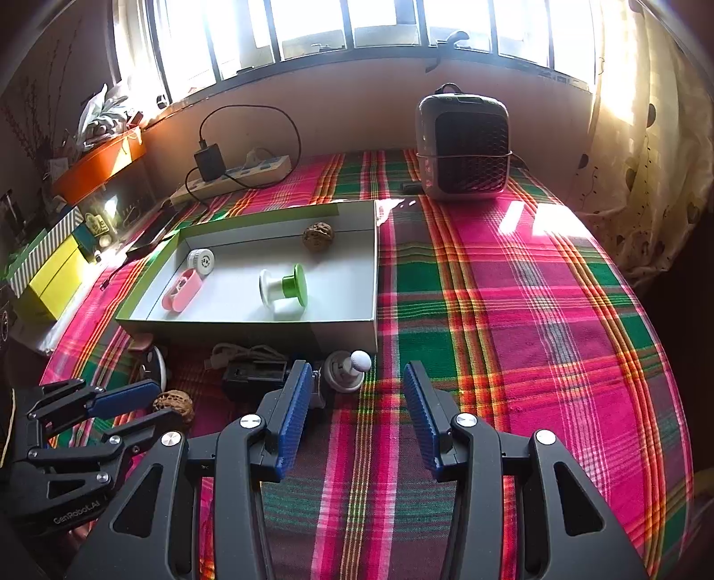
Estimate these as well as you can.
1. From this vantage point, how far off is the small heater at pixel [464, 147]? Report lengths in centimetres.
24.9 cm
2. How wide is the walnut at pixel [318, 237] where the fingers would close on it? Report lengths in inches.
1.2 in
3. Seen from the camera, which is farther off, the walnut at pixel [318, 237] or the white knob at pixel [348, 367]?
the walnut
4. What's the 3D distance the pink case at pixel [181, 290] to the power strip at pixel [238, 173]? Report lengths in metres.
0.305 m
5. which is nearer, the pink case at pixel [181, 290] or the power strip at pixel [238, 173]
the pink case
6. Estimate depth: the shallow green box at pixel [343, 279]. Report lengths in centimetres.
23.0 cm
